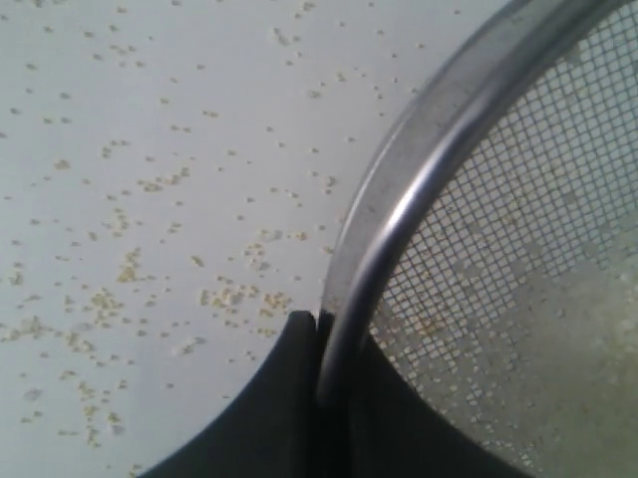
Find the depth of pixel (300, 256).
Approximately 178 millimetres
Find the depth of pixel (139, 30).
Approximately 160 millimetres
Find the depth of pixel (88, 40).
Approximately 156 millimetres
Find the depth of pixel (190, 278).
Approximately 168 millimetres
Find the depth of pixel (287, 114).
Approximately 174 millimetres
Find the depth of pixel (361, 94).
Approximately 181 millimetres
